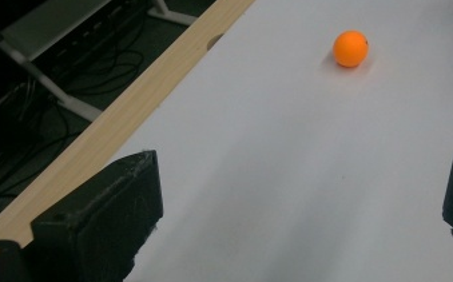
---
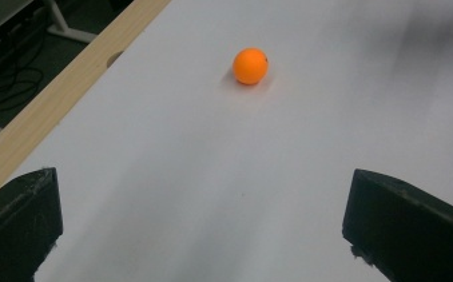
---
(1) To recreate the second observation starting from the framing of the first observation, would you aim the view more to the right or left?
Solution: Right
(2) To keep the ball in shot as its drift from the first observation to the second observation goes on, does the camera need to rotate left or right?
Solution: Left
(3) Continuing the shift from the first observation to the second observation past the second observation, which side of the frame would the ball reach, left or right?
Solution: Left
